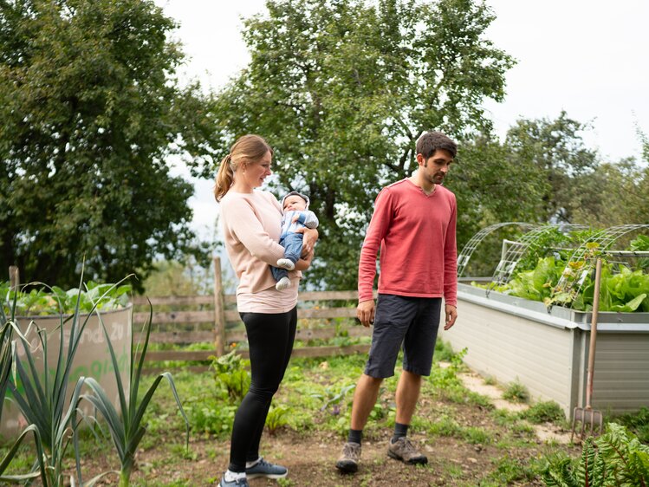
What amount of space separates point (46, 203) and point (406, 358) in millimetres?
11305

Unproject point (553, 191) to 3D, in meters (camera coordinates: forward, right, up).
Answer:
(19.72, 7.36, 1.66)

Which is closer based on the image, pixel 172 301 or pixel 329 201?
pixel 172 301

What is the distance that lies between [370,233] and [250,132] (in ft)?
38.5

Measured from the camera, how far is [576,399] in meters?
4.38

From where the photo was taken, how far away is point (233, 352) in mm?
4820

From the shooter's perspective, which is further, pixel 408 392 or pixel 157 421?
pixel 157 421

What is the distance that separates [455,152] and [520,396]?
2710mm

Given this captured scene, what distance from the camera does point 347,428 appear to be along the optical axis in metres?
4.04

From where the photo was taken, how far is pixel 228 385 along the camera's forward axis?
4.62 metres

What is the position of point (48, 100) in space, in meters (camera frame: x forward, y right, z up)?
(12.09, -5.44, 2.81)

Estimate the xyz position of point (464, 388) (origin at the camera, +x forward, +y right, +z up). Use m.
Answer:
(5.32, 1.21, -1.26)

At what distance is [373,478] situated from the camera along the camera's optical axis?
3.23 metres

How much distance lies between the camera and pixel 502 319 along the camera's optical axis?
18.2 feet

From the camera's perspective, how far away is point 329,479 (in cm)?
325

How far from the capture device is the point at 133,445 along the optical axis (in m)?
2.05

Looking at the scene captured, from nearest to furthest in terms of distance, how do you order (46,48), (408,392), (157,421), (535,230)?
(408,392)
(157,421)
(535,230)
(46,48)

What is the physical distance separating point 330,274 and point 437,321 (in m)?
9.75

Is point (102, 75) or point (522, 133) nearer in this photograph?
point (102, 75)

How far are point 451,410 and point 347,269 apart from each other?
839 cm

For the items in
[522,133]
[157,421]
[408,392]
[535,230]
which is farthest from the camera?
[522,133]

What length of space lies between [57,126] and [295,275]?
1167cm

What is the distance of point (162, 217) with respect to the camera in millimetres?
14016
